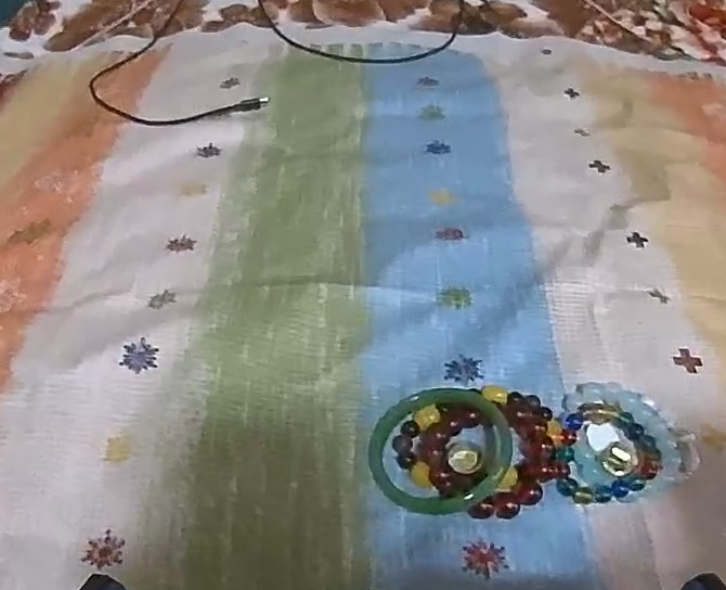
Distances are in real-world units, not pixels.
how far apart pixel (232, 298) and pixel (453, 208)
0.176 m
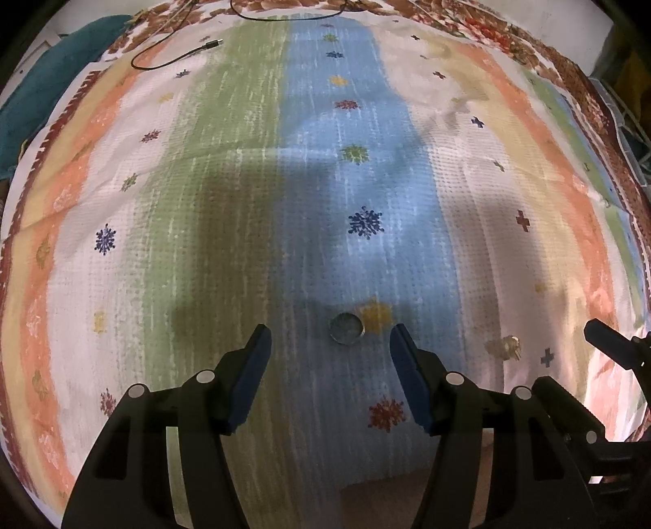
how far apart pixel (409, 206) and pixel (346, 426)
0.142 m
